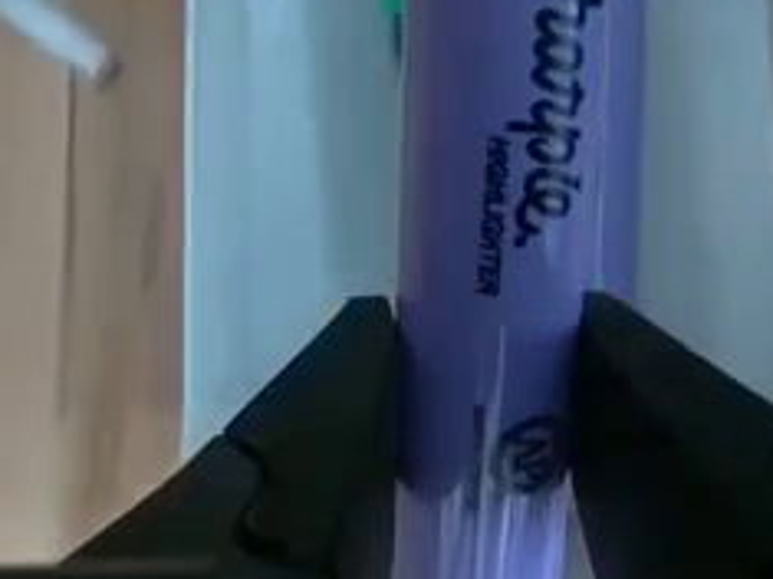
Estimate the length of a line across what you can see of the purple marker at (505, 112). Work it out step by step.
Physical span ≈ 1.7 cm
Endpoints: (405, 108), (609, 117)
Span in the image = √((609 − 405)² + (117 − 108)²) = 204 px
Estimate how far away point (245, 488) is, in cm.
6.6
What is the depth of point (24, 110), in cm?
23.9
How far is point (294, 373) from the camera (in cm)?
8.6
